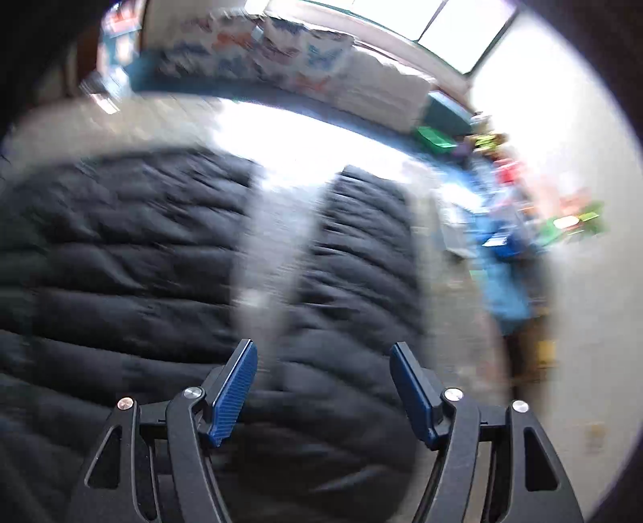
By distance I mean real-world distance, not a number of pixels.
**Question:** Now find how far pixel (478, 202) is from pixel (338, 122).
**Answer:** 85.9 cm

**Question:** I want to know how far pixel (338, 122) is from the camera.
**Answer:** 102.1 cm

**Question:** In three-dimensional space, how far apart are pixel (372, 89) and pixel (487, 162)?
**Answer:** 82.3 cm

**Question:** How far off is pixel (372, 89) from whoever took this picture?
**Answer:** 104.5 cm

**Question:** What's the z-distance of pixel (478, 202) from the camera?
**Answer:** 113.8 cm

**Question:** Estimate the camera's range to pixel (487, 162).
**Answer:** 117.0 cm

